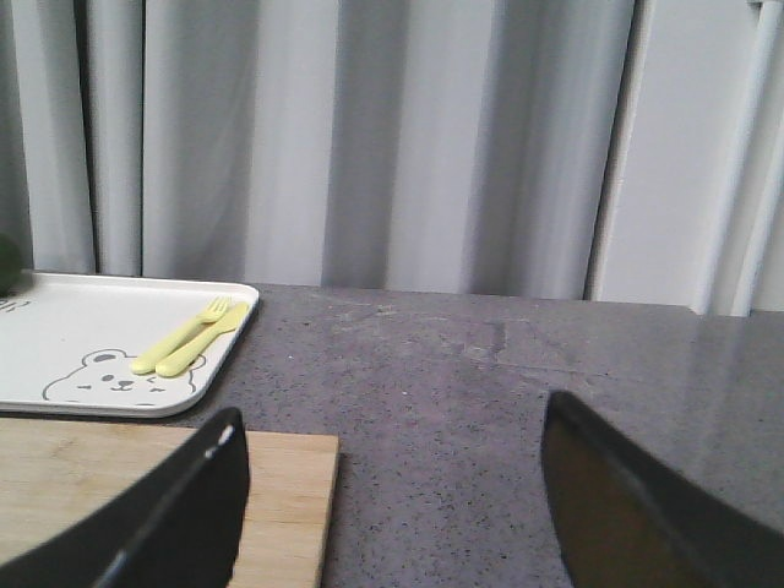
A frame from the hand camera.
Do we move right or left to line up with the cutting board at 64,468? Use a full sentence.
Aligning the TCP with the cutting board at 64,468 requires a shift to the left.
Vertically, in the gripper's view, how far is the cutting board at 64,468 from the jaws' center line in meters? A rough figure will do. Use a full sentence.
Aligning the fingers with the cutting board at 64,468, as seen in the wrist camera, takes a vertical move of 0.17 meters down.
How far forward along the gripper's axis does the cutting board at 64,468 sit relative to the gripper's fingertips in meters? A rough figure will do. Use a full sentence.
Projected onto the approach axis, the distance from the fingertips to the cutting board at 64,468 comes to 0.21 meters.
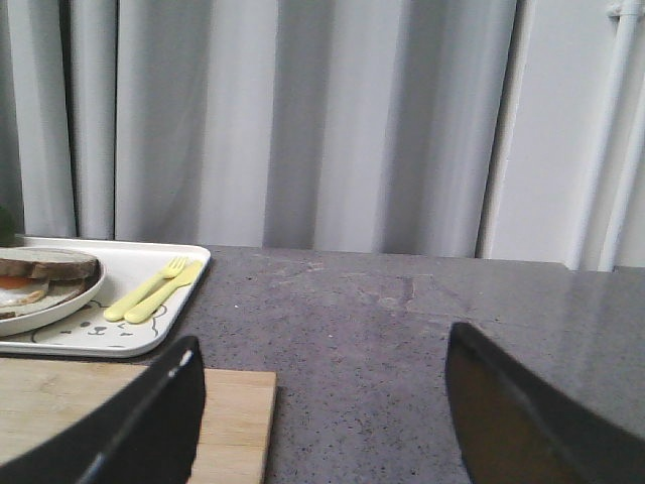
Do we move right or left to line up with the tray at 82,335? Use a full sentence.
Aligning the TCP with the tray at 82,335 requires a shift to the left.
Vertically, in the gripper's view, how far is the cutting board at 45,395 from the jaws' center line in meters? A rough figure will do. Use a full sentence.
Aligning the fingers with the cutting board, as seen in the wrist camera, takes a vertical move of 0.17 meters down.
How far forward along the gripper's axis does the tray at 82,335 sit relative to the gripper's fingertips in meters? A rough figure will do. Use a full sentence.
Projected onto the approach axis, the distance from the fingertips to the tray at 82,335 comes to 0.31 meters.
